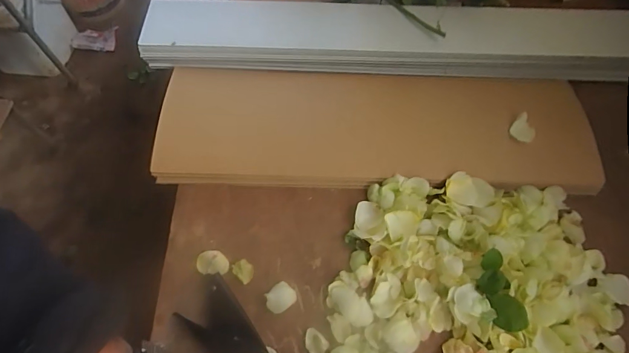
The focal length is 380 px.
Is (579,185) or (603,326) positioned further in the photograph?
(579,185)

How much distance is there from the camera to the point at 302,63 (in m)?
0.67

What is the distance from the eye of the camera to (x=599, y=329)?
497mm

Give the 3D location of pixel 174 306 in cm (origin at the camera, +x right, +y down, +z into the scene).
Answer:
(-18.3, 17.0, 50.0)

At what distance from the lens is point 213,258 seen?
0.53 m

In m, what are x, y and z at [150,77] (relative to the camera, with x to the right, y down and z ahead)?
(-0.653, -0.393, 1.522)

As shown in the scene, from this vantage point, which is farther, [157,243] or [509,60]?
[157,243]

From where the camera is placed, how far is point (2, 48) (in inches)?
54.51

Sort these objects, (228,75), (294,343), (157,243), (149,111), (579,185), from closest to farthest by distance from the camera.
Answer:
1. (294,343)
2. (579,185)
3. (228,75)
4. (157,243)
5. (149,111)

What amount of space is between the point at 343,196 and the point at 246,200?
14.6 cm

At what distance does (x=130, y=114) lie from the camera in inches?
57.47

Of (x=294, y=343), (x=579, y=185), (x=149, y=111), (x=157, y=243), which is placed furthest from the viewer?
(x=149, y=111)

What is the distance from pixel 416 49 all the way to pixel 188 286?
527mm

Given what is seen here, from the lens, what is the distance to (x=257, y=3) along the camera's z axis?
27.87 inches

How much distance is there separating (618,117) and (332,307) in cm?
59.2

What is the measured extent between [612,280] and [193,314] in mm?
571

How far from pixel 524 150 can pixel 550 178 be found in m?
0.06

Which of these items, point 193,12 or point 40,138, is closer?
point 193,12

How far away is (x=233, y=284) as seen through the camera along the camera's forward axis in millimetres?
524

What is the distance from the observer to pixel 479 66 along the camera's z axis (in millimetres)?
673

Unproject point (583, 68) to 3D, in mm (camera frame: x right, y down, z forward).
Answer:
(484, -194, 687)

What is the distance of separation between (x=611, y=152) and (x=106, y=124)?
150.9 centimetres

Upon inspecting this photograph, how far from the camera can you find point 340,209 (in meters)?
0.58
